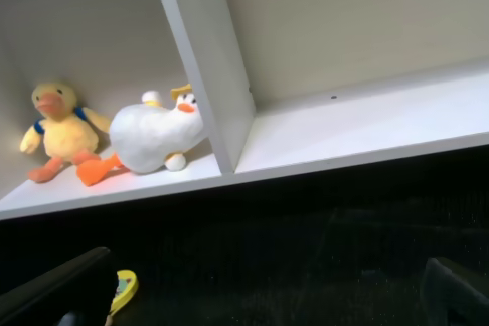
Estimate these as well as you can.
Supposing the image were spun a quarter turn twice, would the yellow duck plush at (63,128) lie to the right or left of the white duck plush at (157,132)?

right

Suppose the picture is mirrored left-to-right. Is the yellow duck plush at (63,128) then to the left or right of the white duck plush at (157,132)?

right

